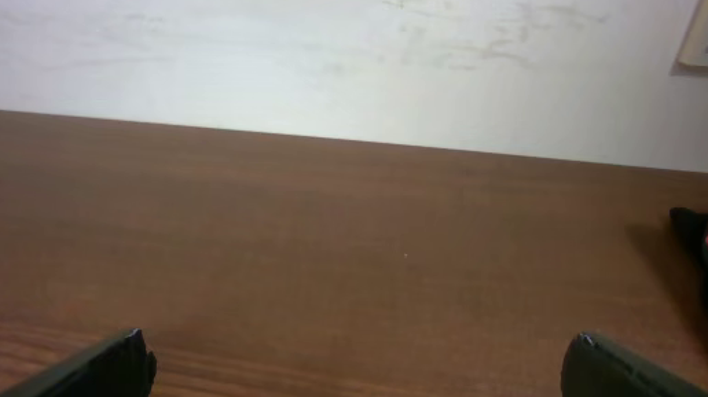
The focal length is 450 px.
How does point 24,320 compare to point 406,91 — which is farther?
point 406,91

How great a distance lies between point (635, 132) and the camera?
588 mm

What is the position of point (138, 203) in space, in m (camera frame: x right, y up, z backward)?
(-0.223, -0.005, -0.461)

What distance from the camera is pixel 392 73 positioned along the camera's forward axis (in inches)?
22.83

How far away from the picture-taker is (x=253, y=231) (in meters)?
0.430

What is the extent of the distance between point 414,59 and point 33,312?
47.4 cm

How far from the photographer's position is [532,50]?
54.9 cm

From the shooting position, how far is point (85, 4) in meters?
0.574

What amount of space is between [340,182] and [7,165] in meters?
0.390

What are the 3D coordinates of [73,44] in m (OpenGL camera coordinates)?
(-0.383, 0.210, -0.601)

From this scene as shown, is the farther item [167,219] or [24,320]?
[167,219]

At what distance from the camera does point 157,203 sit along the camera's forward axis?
463mm

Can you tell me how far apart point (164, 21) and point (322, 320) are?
1.509 feet

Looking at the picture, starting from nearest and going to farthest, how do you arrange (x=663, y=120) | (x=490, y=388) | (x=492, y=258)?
(x=490, y=388), (x=492, y=258), (x=663, y=120)

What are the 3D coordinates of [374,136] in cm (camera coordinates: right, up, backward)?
(2.9, 8.7, -62.6)

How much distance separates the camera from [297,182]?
0.519 m

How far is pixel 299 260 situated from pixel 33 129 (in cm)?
46.6

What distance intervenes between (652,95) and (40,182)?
740mm

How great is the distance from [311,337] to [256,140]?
358mm

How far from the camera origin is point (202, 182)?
50.7cm

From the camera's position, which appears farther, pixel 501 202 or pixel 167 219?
pixel 501 202

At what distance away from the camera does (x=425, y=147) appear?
62.5cm

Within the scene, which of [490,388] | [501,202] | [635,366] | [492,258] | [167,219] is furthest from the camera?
[501,202]
